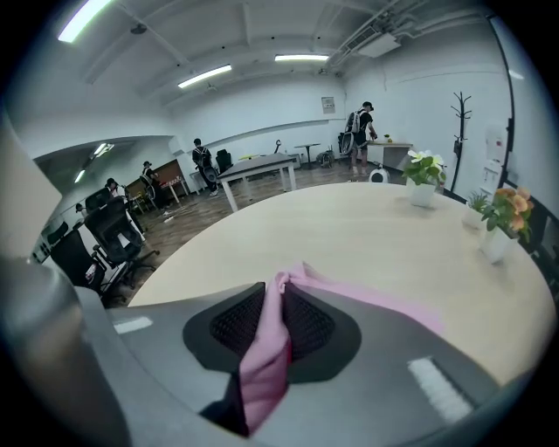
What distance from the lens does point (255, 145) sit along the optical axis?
389.6 cm

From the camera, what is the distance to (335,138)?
3.912 m

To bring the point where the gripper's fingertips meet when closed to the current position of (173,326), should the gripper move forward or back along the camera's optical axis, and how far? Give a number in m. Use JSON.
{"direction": "back", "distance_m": 0.061}

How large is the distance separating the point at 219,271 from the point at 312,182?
2.823m

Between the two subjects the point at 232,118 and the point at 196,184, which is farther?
the point at 196,184

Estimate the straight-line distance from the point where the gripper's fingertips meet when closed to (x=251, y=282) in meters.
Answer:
0.103

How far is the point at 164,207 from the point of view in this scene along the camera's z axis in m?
3.751

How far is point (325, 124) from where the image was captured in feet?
12.024

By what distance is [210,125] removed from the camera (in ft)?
11.004

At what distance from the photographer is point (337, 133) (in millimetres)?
3819

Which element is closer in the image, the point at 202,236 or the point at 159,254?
the point at 202,236

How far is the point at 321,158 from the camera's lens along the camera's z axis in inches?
145.64

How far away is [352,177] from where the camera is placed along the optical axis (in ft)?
8.554

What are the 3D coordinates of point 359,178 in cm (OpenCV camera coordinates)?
(177.0, -88.2, 251.2)

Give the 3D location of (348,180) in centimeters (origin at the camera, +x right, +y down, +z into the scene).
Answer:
(149.2, -82.5, 252.7)

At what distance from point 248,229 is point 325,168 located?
155.30 inches

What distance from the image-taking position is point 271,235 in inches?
11.34

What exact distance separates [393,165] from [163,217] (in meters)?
6.080

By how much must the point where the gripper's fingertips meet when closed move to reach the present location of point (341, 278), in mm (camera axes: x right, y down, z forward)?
(100, 31, 62)

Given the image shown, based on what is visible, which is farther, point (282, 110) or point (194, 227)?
point (282, 110)

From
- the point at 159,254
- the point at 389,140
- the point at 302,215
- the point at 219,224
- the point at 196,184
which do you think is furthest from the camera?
the point at 196,184

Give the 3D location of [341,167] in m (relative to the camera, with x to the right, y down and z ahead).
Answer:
(1.846, -1.510, 3.455)

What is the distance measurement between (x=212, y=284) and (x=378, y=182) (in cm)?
229.8

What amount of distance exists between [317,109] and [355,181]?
2878 mm

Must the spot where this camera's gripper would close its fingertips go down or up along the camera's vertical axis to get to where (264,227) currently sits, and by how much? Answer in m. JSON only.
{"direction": "up", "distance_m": 0.034}

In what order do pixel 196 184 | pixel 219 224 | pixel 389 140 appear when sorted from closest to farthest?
pixel 219 224, pixel 389 140, pixel 196 184

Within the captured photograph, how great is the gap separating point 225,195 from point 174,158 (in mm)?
2704
